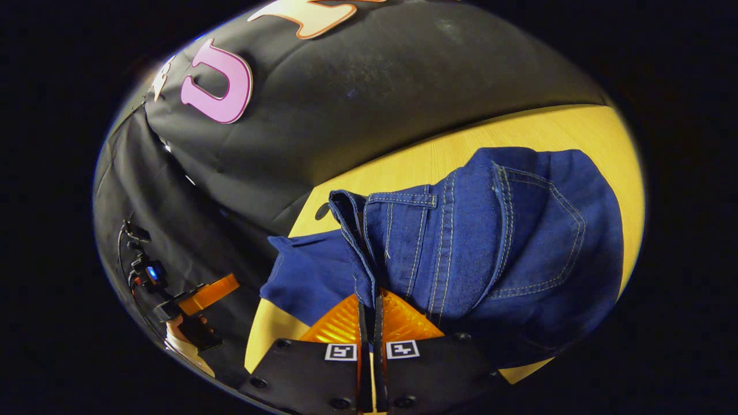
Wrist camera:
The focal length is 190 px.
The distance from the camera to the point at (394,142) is 37 cm.
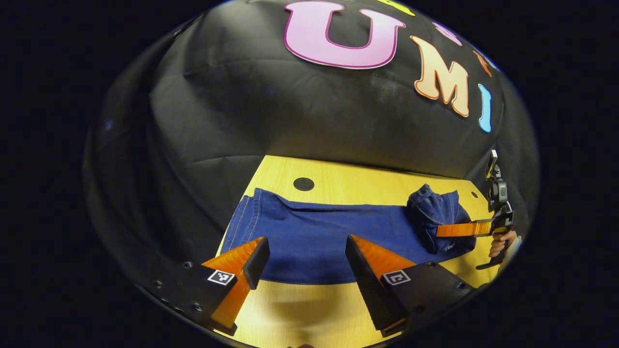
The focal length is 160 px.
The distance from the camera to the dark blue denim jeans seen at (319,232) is 17 cm.
